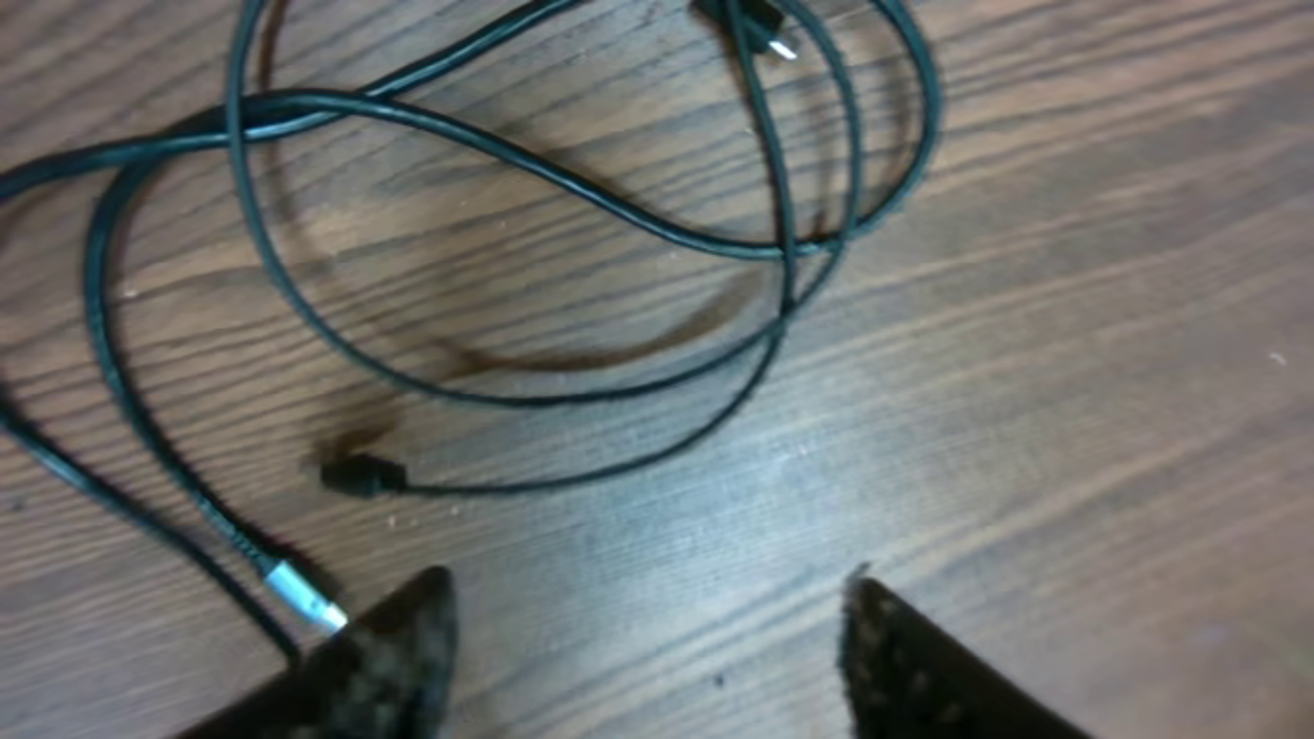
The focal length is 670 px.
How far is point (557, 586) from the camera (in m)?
0.225
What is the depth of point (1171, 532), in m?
0.239
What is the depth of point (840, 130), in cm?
17.6
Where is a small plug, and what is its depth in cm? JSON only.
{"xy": [760, 33], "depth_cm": 16.3}
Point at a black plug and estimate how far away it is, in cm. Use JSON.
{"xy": [362, 475], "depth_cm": 19.7}
